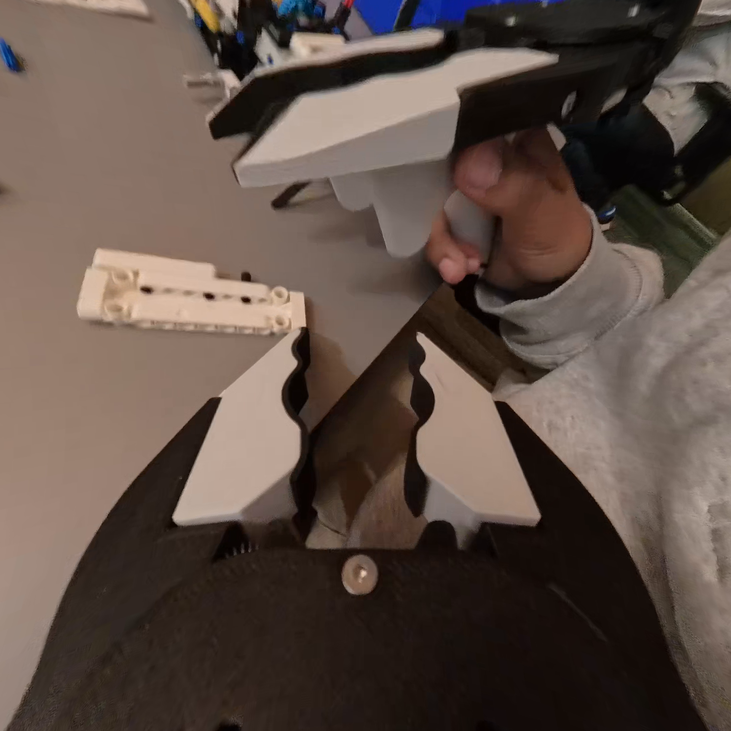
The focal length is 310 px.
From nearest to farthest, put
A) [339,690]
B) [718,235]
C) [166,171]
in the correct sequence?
[339,690] → [166,171] → [718,235]

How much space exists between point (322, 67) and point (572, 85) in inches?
3.22

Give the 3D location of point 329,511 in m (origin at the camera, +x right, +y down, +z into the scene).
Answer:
(-0.016, 0.065, 0.137)

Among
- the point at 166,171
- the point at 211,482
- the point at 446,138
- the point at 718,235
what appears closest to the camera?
the point at 211,482

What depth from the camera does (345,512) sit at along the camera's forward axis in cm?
13.9

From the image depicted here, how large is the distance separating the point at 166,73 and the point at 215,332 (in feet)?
0.614

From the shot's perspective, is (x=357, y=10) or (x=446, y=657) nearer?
(x=446, y=657)

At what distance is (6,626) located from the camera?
8.6cm

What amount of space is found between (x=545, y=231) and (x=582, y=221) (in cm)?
2.9

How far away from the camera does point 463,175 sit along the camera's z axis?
0.114 meters

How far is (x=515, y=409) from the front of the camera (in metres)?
0.185

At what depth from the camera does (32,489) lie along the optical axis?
0.099m

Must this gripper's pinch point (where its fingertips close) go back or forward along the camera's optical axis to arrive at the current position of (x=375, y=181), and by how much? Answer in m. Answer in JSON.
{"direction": "back", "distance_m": 0.050}

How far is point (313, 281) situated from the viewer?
6.83 inches

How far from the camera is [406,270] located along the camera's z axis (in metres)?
0.206

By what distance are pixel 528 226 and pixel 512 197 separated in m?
0.024

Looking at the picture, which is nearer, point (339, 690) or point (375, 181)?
point (339, 690)

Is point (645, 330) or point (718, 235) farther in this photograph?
point (718, 235)

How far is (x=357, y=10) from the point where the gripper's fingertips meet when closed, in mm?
424

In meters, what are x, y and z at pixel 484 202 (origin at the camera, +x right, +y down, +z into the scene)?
(0.050, -0.069, 0.130)

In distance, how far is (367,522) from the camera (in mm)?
140

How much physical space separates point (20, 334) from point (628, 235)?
3031 mm

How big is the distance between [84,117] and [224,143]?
67 mm

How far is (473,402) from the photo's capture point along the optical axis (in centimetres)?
9.2

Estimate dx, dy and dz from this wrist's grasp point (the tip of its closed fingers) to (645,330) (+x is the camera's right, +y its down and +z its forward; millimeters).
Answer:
(160, -6, 23)

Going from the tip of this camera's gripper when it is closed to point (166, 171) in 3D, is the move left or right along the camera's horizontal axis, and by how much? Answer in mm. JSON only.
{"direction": "left", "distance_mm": 108}

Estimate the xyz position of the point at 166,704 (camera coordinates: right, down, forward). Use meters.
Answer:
(-0.025, 0.042, 0.038)
